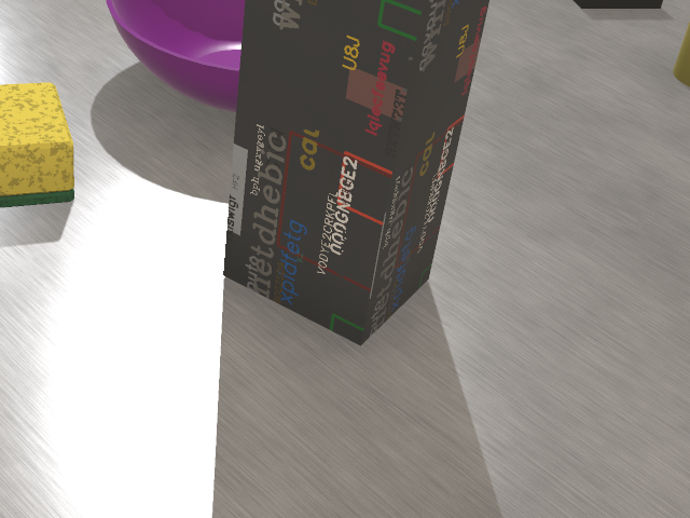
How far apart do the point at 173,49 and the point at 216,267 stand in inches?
8.09

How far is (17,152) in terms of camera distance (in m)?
0.529

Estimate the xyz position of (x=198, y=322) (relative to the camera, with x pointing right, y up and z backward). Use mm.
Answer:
(-65, -28, -497)

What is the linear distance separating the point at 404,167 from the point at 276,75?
2.51 inches

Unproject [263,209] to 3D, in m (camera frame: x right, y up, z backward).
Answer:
(-0.036, 0.021, -0.490)

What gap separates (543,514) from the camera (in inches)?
17.00

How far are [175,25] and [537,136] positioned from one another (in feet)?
0.763

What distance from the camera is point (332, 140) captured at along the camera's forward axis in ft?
1.480

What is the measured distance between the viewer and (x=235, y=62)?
68.9 cm

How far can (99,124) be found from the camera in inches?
24.32

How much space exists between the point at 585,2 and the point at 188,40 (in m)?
0.318

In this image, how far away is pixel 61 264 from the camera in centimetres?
51.7

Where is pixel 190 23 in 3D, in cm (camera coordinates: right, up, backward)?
(-9.6, 14.7, -70.0)

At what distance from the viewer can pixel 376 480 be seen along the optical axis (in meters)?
0.435

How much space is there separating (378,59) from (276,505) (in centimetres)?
17.1

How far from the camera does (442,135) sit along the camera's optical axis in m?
0.474

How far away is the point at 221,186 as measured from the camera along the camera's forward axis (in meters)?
0.585
